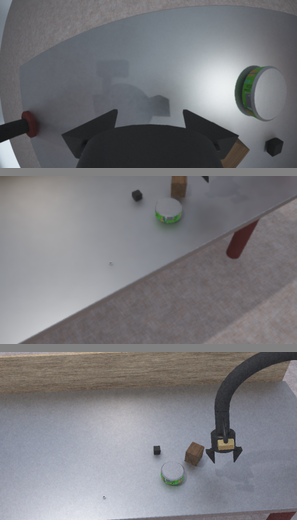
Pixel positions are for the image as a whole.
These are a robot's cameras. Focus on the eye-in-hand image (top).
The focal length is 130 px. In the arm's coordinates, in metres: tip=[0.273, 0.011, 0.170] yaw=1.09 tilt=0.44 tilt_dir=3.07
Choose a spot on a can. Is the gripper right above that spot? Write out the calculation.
Can: pixel (264, 93)
Where the gripper would land: (159, 99)
Gap right in the image: about 0.158 m
Gap up in the image: about 0.013 m
Image right, in the arm's axes = (cos(yaw), sin(yaw)) = (cos(1.09), sin(1.09)) = (0.462, 0.887)
Image up, in the arm's axes = (-sin(yaw), cos(yaw)) = (-0.887, 0.462)
Move = gap right * image right + gap up * image up = 0.158 * (0.462, 0.887) + 0.013 * (-0.887, 0.462) = (0.061, 0.146) m
Target = tip + move = (0.273, 0.011) + (0.061, 0.146) = (0.334, 0.157) m
Distance to move = sqrt(0.061^2 + 0.146^2) = 0.158 m
Lined up (within 0.02 m)? 0.158 >= 0.02, so no
